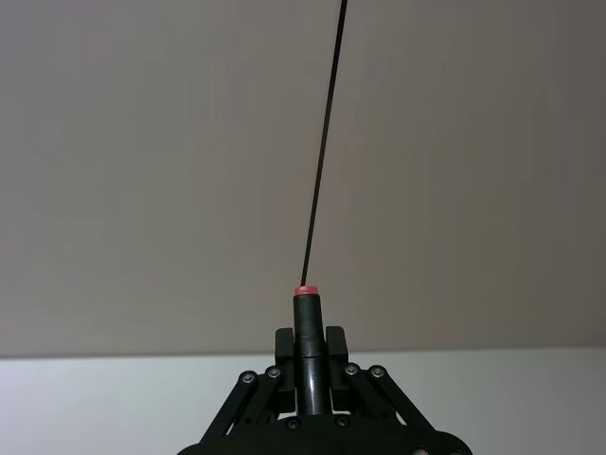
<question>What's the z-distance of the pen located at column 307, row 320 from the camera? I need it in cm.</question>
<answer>I'd say 15.7 cm.</answer>
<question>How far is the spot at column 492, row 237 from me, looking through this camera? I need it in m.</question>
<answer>Maybe 0.448 m.</answer>
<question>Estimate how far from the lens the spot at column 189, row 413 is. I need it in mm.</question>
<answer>The depth is 385 mm.</answer>
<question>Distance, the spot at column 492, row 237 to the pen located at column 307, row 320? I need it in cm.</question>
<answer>37.1 cm</answer>
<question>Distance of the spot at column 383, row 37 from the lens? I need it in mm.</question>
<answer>It's about 313 mm away.</answer>
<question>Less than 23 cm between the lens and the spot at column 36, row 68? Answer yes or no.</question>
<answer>No.</answer>
